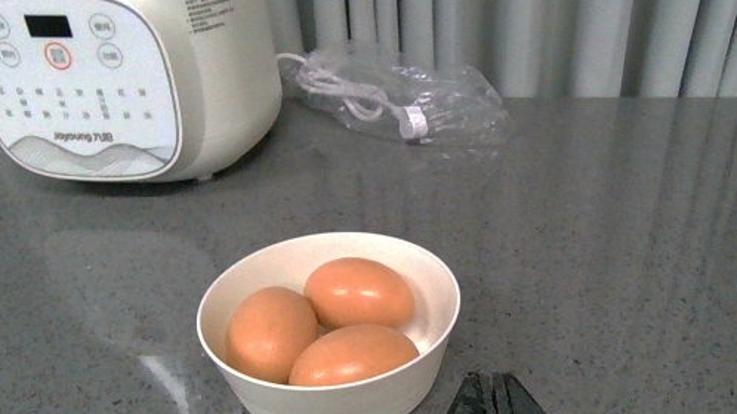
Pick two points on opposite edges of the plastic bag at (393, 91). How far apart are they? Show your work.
Physical size ≈ 7.1 cm
Opposite edges: (384, 135), (400, 64)
Size in the image = √((400 − 384)² + (135 − 64)²) = 73 px
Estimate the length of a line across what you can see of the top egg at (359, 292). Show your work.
Physical size ≈ 5.2 cm
Opposite edges: (305, 294), (412, 291)
Size in the image = √((412 − 305)² + (294 − 291)²) = 107 px
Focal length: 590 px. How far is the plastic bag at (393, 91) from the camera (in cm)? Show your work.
Depth = focal length × physical size ÷ size in the image = 590 × 7.1 ÷ 73 = 57.4 cm
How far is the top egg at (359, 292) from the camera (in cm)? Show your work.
Depth = focal length × physical size ÷ size in the image = 590 × 5.2 ÷ 107 = 28.7 cm
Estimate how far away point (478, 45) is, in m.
0.682
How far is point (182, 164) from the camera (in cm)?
44.1
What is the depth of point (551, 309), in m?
0.336
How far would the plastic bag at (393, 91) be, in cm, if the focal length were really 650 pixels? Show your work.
Depth = focal length × physical size ÷ size in the image = 650 × 7.1 ÷ 73 = 63.2 cm
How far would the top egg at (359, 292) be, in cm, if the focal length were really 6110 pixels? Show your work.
Depth = focal length × physical size ÷ size in the image = 6110 × 5.2 ÷ 107 = 296.9 cm
